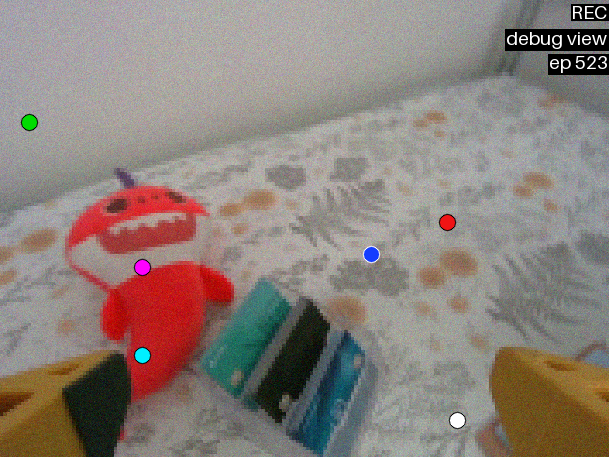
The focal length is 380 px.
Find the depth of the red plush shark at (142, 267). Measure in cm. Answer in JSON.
{"estimate_cm": 31.5}
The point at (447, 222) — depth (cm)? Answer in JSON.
{"estimate_cm": 46.1}
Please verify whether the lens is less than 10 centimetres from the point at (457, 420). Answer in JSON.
{"estimate": false}
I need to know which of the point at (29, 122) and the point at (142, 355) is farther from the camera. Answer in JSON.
{"estimate": "point at (29, 122)"}
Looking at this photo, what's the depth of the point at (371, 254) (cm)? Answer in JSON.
{"estimate_cm": 42.4}
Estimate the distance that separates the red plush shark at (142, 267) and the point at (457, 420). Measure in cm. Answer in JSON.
{"estimate_cm": 28.8}
